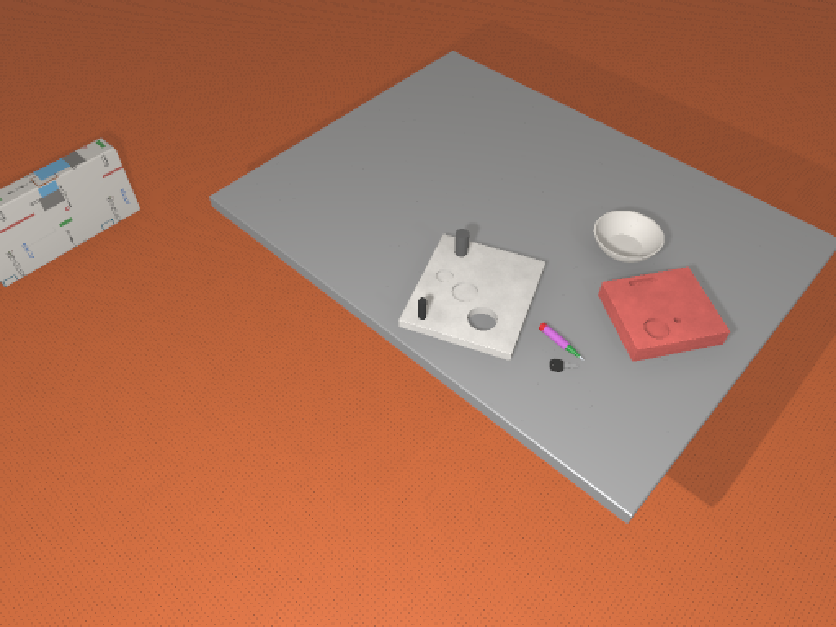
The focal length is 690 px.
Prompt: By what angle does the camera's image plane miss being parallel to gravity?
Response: 51 deg

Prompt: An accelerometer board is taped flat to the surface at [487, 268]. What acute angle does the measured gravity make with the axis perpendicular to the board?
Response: 0 deg

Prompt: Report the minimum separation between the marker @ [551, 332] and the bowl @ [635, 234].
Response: 7.4 inches

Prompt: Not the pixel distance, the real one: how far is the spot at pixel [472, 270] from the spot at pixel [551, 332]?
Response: 7.2 inches

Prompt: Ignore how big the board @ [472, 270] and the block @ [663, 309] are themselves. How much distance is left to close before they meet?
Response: 4.0 inches

